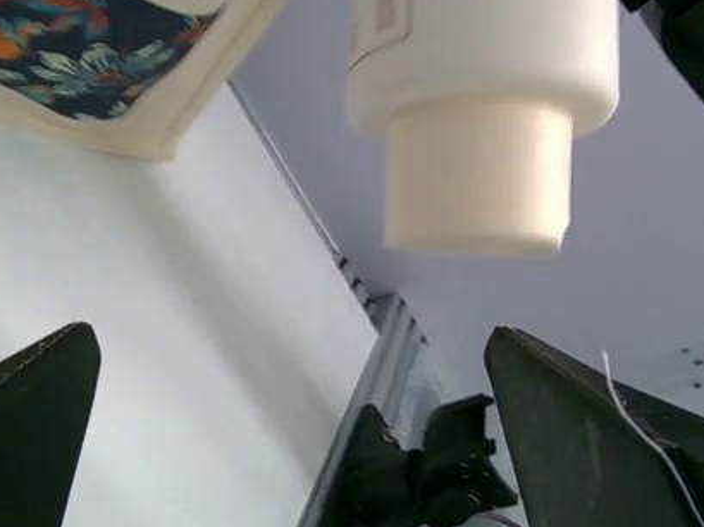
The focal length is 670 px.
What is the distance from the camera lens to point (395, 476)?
566 mm

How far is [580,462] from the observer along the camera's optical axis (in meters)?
0.106

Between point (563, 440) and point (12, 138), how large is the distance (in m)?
0.411

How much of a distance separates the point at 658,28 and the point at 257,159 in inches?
16.82

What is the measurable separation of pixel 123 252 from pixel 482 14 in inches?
14.52

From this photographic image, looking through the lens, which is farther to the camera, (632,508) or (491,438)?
(491,438)

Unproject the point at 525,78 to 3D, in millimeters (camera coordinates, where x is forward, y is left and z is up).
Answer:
(157, -40, 43)

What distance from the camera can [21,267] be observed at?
0.388 metres

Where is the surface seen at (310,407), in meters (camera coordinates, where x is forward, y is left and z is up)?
(0.600, 0.038, -0.128)

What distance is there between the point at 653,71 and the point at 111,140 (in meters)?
0.526

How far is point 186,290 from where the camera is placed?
1.677 feet

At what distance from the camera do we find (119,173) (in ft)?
1.617

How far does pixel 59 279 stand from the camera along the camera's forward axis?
40.9cm

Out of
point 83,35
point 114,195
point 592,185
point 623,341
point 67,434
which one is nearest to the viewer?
point 67,434

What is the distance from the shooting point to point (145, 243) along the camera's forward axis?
0.489m

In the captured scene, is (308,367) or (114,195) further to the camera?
(308,367)

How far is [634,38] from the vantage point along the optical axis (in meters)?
0.672

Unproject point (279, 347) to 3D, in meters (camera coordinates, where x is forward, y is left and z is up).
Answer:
(0.593, 0.065, -0.074)

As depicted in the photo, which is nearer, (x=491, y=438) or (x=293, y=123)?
(x=491, y=438)

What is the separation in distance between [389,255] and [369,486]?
0.345m

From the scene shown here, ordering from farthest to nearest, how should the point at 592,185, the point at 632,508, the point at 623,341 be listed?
the point at 623,341 > the point at 592,185 > the point at 632,508

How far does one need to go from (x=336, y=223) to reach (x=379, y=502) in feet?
1.234

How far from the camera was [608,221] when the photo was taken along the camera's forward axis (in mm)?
762
